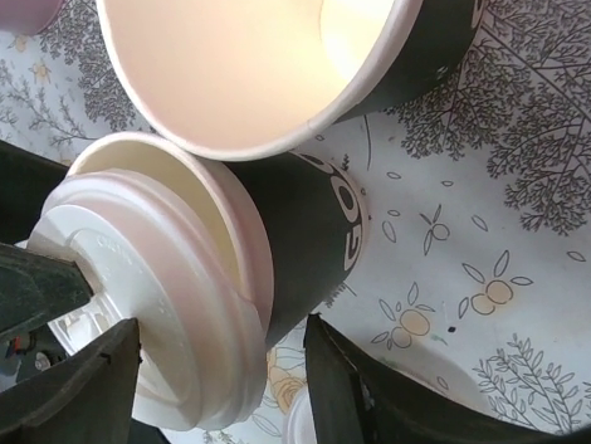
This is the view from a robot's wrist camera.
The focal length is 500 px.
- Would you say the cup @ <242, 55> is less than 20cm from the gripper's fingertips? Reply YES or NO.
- YES
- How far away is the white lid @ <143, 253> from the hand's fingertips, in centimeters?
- ~3.8cm
